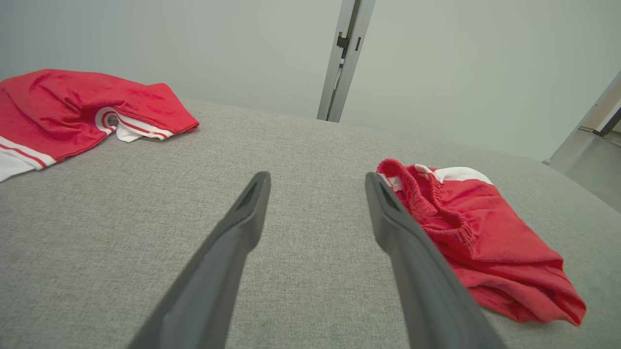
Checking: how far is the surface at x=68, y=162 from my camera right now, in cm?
It's roughly 23 centimetres from the lens.
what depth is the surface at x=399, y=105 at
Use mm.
About 759 millimetres from the camera.
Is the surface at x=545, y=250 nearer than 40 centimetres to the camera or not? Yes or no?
yes
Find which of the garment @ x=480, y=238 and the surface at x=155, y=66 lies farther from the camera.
the surface at x=155, y=66
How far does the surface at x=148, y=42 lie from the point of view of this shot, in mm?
Depth: 594 millimetres.
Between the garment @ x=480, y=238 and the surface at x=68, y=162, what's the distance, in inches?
roughly 16 inches
